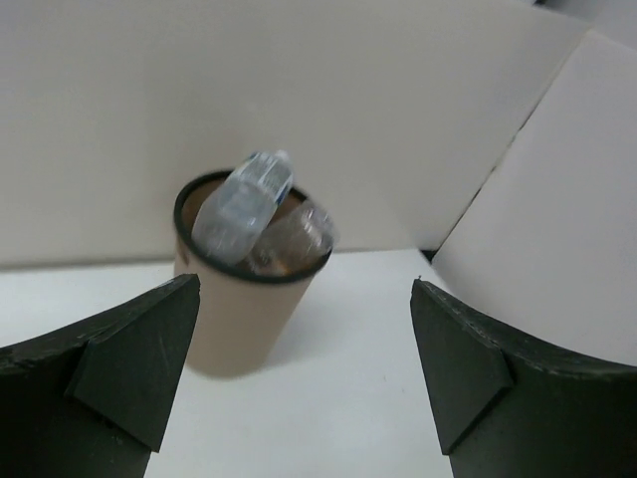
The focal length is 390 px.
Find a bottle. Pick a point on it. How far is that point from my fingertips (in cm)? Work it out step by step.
Where the fingertips would meet: pixel (302, 286), depth: about 14.9 cm
Bottle: pixel (231, 219), depth: about 41.7 cm
Ahead = object depth - fingertip depth = 41.7 - 14.9 = 26.8 cm
Right of the fingertips: about -8.7 cm
Down from the fingertips: about -4.1 cm
Distance = sqrt(ahead^2 + right^2 + down^2) = sqrt(26.8^2 + (-8.7)^2 + (-4.1)^2) = 28.5 cm
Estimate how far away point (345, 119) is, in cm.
61.4
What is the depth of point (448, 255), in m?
0.99
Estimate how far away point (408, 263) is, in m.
0.94
